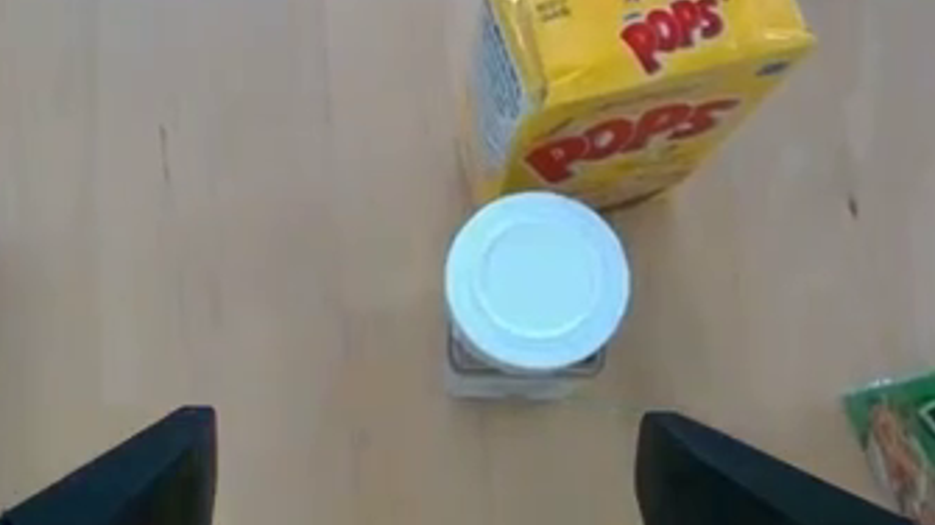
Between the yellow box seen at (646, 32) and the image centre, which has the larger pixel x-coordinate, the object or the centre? the object
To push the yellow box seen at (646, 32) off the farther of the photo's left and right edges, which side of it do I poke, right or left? right
